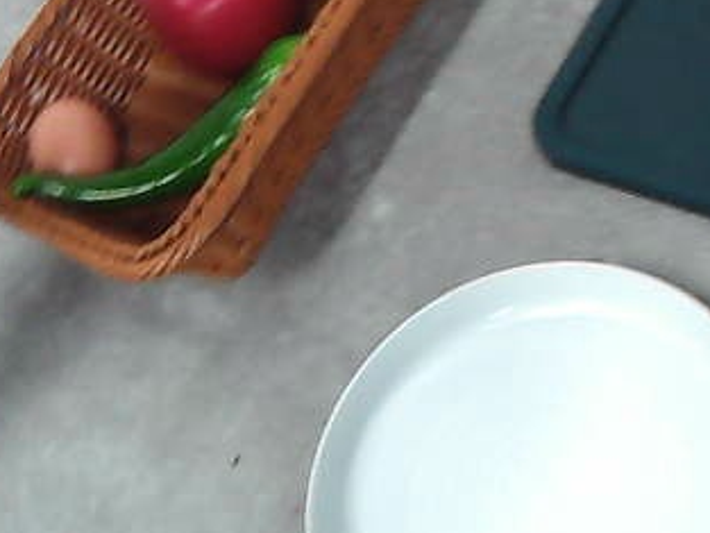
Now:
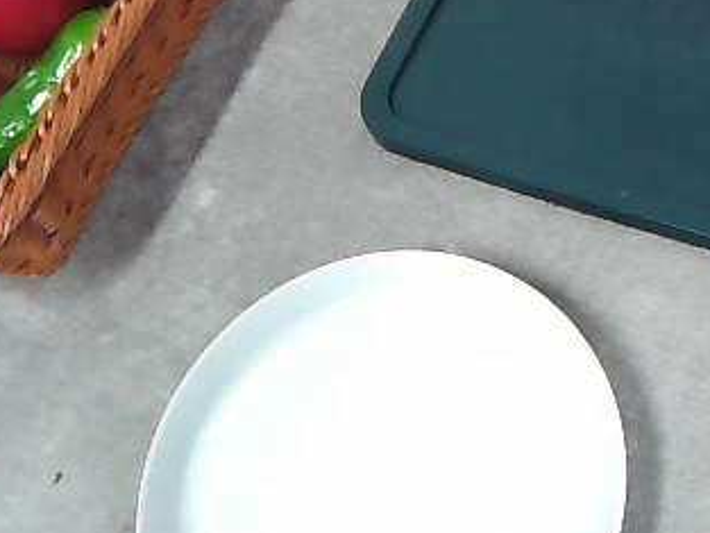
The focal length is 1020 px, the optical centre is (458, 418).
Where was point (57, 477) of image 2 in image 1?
[236, 460]
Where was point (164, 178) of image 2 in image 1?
[344, 191]
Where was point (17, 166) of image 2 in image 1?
[218, 176]
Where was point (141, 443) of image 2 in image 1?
[312, 434]
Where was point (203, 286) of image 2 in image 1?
[375, 292]
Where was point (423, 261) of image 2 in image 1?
[587, 273]
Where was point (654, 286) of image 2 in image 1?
out of view
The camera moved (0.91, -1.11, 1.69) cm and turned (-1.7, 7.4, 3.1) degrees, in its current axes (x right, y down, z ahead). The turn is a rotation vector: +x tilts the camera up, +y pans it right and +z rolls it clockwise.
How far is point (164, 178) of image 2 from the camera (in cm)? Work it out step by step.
Same point in image 1: (344, 191)
Lens distortion: small
Corrected for the turn = (344, 191) rotated by (1.7, -7.4, -3.1) degrees = (193, 163)
Shift in x = 193 - 164 = 29 px
Pixels from centre = 193 - 458 = -265 px
Depth = (focal length * move right - pixels from centre * move ahead) / shift = (1020 * 0.91 - (-265) * 1.69) / 29 = (928.2 - (-447.85)) / 29 = 1376.05 / 29 = 47.4 cm
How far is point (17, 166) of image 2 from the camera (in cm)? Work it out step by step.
Same point in image 1: (218, 176)
Lens distortion: small
Corrected for the turn = (218, 176) rotated by (1.7, -7.4, -3.1) degrees = (57, 151)
Shift in x = 57 - 17 = 40 px
Pixels from centre = 57 - 458 = -401 px
Depth = (focal length * move right - pixels from centre * move ahead) / shift = (1020 * 0.91 - (-401) * 1.69) / 40 = (928.2 - (-677.69)) / 40 = 1605.89 / 40 = 40.1 cm
